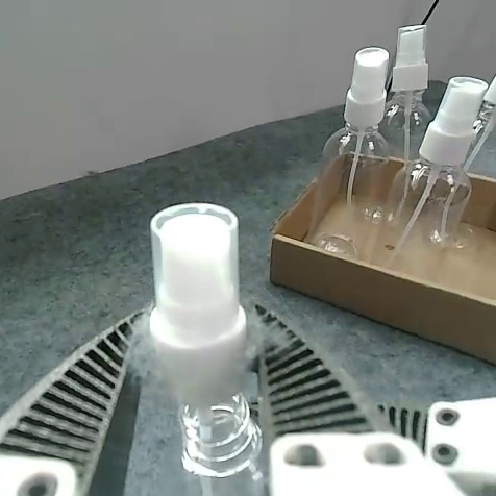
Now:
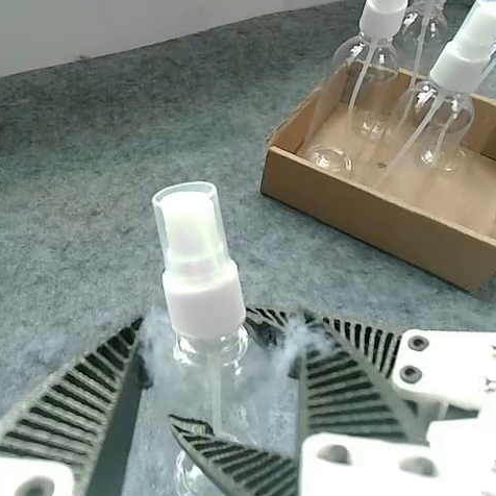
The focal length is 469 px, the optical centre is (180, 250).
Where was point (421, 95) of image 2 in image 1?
[415, 172]
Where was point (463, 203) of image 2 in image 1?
[481, 278]
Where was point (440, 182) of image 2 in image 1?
[453, 260]
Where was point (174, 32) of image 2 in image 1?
[175, 146]
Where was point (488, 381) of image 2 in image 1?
out of view
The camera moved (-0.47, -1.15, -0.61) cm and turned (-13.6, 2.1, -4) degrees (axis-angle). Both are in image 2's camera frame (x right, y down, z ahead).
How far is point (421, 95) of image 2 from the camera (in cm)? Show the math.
In image 1: (415, 172)
Lens distortion: small
With the camera's turn undone = (415, 172) rotated by (13.6, -2.1, 4) degrees = (418, 71)
Disparity in y = 71 - 95 = -24 px
Pixels from centre = 71 - 250 = -179 px
Depth = (focal length × move down - pixels from centre × move ahead) / disparity = (469 × (-1.15) - (-179) × (-0.61)) / (-24) = (-539.35 - 109.19) / (-24) = -648.54 / (-24) = 27.0 cm
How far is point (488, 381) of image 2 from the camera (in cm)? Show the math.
In image 1: out of view, so can't triangulate
Depth by eye ≈ 11.0 cm
